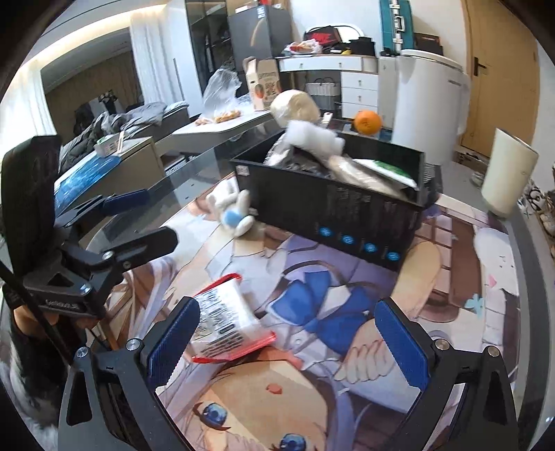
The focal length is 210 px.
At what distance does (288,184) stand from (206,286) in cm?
11.8

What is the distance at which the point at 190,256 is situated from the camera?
0.690 feet

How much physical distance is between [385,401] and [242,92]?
149.1cm

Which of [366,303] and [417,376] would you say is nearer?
[417,376]

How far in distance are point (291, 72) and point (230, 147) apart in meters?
2.012

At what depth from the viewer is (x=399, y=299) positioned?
0.511 ft

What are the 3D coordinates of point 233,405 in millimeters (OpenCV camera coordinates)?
(-37, 113, 110)

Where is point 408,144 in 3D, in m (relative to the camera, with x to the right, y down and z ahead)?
(0.240, -0.192, 0.346)

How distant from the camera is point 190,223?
0.249 metres

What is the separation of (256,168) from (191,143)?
3.781ft

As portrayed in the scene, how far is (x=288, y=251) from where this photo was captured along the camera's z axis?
0.204 meters

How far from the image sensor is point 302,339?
0.144 metres

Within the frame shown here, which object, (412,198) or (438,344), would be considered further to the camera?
(412,198)

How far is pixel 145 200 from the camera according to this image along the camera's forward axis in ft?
0.615

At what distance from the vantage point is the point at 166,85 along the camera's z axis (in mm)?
2312

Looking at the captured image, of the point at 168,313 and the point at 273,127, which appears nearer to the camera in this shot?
the point at 168,313

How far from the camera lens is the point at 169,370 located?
0.066 meters

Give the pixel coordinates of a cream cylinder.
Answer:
[506,173]
